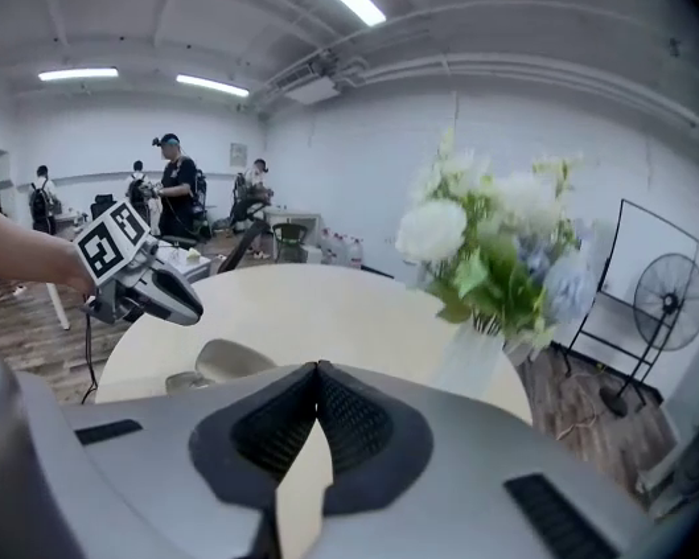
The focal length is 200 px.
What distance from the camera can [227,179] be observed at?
12.250 feet

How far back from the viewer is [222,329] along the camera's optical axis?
1.372 feet

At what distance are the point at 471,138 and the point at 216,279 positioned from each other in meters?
2.835

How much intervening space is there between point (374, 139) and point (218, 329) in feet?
10.264

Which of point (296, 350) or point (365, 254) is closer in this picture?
point (296, 350)

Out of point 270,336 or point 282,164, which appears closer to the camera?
point 270,336

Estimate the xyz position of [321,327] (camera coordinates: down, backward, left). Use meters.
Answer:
(0.124, -0.511, 0.070)

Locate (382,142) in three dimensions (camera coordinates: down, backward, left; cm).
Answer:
(-194.3, -249.6, -52.3)

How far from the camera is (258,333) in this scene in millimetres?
438

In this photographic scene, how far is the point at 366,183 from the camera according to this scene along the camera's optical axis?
109.83 inches

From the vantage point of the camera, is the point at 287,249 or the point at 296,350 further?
the point at 287,249

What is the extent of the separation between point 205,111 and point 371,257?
4.511 m

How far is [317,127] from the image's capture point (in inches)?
120.43

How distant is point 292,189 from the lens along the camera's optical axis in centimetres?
373.9

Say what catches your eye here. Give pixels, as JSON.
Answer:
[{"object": "case", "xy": [227, 360]}]

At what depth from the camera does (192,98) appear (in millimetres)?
2303

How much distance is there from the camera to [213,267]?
7.909 feet

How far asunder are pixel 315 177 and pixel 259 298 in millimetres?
3378
